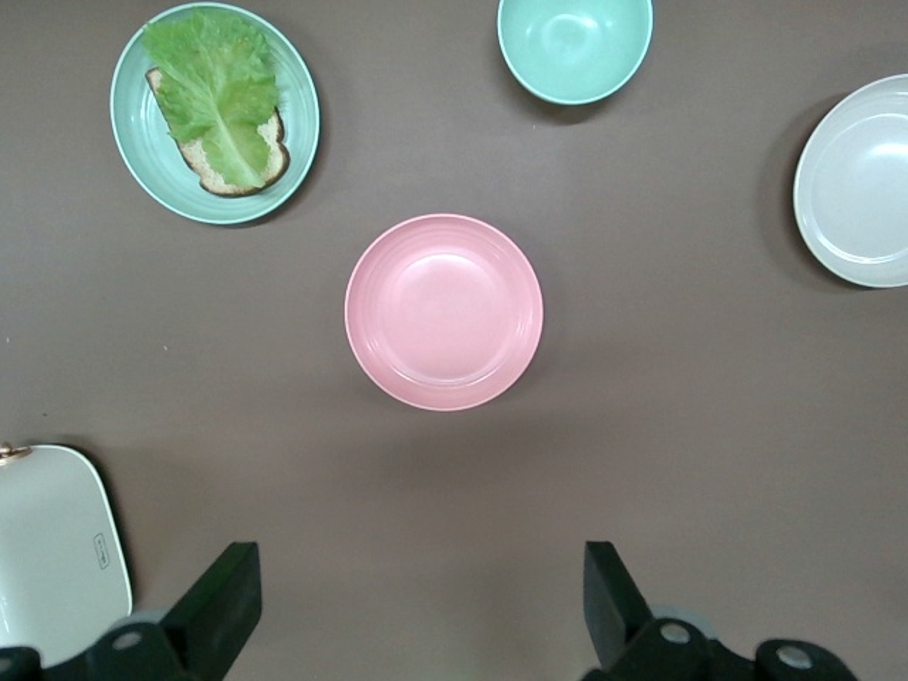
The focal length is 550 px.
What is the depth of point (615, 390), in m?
0.58
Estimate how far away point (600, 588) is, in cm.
13.1
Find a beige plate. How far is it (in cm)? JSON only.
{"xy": [863, 183], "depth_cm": 52.7}
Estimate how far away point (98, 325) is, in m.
0.58
